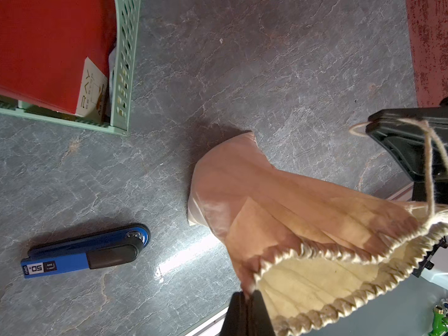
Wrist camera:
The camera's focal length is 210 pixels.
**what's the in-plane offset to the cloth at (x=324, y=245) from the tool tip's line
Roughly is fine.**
Right by 4cm, up by 1cm

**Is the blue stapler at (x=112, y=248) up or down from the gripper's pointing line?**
Down

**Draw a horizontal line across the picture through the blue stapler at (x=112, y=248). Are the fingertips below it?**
Yes

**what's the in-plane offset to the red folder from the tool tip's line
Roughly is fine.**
Left by 14cm, up by 10cm

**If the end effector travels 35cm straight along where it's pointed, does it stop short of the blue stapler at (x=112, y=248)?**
No

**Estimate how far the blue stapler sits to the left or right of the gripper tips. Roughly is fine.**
Left by 19cm

